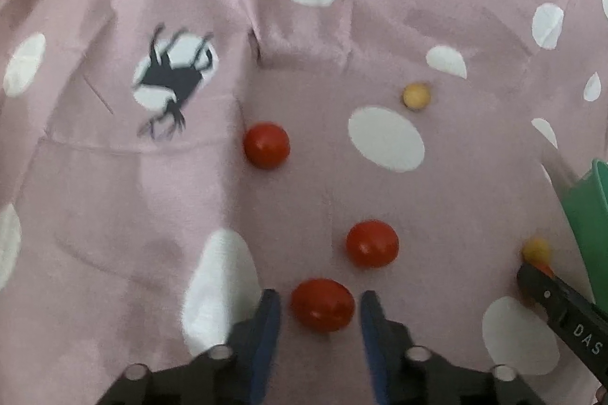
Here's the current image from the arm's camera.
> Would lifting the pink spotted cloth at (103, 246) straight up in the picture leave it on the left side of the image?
yes
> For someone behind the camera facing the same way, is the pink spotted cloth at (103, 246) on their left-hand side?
yes
